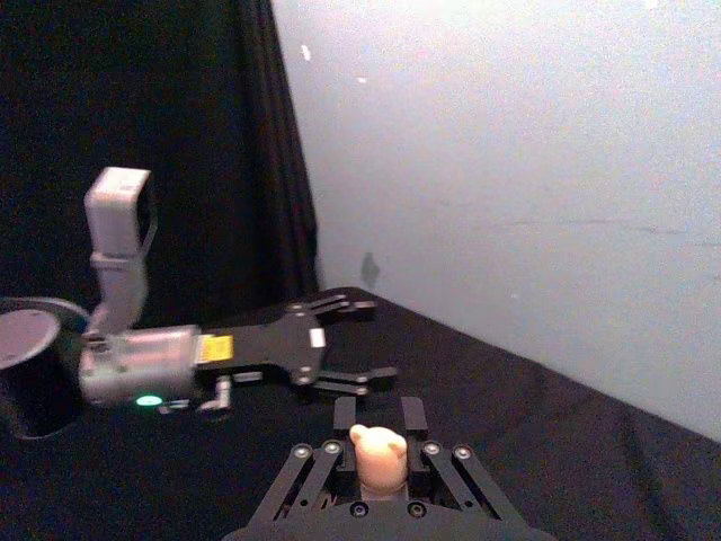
Query: Which is closer to the camera if you compare the spot at pixel [498, 142] and the spot at pixel [488, 460]?
Result: The spot at pixel [488, 460].
Query: Which is closer to the camera if you compare the spot at pixel [127, 345] and the spot at pixel [210, 60]?
Result: The spot at pixel [127, 345].
Query: Which is closer to the camera if you compare the spot at pixel [356, 67] and the spot at pixel [314, 232]?
Result: The spot at pixel [356, 67].
Query: Find the depth of the spot at pixel [677, 239].
Result: 0.374 m.
Query: If you stretched a string from the spot at pixel [314, 232] straight to the spot at pixel [488, 460], how long would it be?
Result: 0.686 m.
Query: Estimate the true distance between the spot at pixel [127, 345] and the spot at pixel [677, 239].
Result: 0.450 m.
